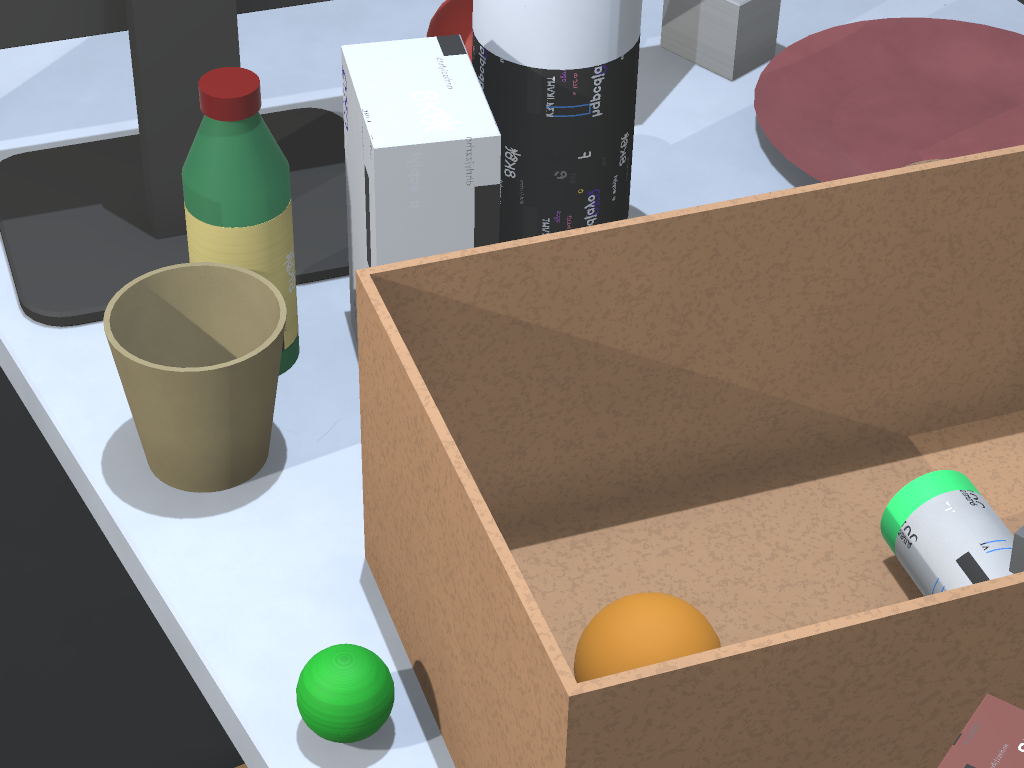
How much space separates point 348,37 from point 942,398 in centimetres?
51.8

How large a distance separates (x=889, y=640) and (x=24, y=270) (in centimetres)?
60.1

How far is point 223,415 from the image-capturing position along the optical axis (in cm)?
100.8

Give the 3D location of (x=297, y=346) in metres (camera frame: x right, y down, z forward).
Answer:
(-0.115, -0.020, 1.127)

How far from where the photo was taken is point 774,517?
1.036 meters

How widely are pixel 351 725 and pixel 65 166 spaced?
0.492 metres

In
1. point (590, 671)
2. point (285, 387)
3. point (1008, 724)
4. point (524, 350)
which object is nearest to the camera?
point (1008, 724)

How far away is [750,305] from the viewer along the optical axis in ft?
3.253

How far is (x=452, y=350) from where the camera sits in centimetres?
94.6

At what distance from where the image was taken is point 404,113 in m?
0.999

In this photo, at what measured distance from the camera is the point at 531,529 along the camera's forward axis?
1.026 m

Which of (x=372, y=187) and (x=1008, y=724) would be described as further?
(x=372, y=187)

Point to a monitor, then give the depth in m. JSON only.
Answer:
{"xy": [102, 187], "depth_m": 1.237}

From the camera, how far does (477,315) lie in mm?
938

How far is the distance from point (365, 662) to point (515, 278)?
0.181 metres

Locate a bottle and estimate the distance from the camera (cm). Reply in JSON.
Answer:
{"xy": [241, 191], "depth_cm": 104.0}

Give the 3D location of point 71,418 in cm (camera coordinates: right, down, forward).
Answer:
(-22.8, 1.8, 108.9)

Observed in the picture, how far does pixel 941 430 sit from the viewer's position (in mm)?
1091
